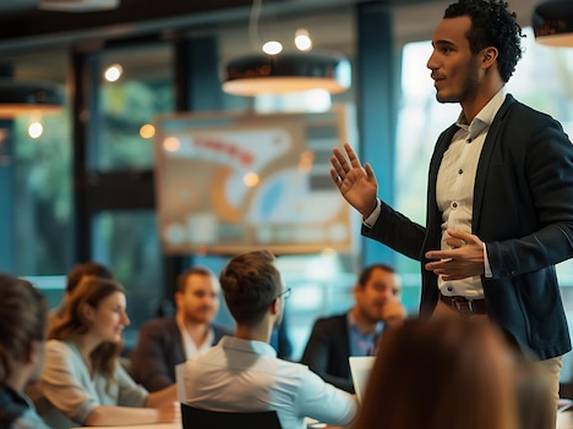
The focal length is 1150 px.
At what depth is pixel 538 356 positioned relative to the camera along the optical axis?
8.11ft

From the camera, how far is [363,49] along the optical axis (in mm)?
7403

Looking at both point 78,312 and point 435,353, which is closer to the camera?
point 435,353

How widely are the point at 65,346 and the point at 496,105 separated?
90.9 inches

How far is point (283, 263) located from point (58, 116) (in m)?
2.59

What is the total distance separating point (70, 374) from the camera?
14.0 ft

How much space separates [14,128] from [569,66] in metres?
4.92

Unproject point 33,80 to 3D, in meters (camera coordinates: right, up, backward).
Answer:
(-2.10, 1.12, -9.54)

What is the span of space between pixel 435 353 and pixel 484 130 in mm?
1379

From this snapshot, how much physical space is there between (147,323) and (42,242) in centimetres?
409

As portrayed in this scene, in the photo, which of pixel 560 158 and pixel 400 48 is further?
pixel 400 48

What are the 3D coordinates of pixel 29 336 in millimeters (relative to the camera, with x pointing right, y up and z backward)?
(-522, -249, -2343)

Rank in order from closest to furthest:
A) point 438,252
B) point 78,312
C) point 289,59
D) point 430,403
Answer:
point 430,403
point 438,252
point 78,312
point 289,59

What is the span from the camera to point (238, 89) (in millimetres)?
6209

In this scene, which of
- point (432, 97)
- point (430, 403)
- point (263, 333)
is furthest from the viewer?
point (432, 97)

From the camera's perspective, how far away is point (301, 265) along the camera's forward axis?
7874mm

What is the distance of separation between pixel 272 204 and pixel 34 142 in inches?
110

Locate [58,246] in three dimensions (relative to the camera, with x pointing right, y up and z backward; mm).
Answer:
(-1865, -260, -9393)

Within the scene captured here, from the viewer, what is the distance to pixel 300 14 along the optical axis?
25.4 feet

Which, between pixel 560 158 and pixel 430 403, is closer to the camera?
pixel 430 403

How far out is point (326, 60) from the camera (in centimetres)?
603

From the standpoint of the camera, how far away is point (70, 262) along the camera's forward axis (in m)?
9.27

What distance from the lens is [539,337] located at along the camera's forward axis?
2.49 metres
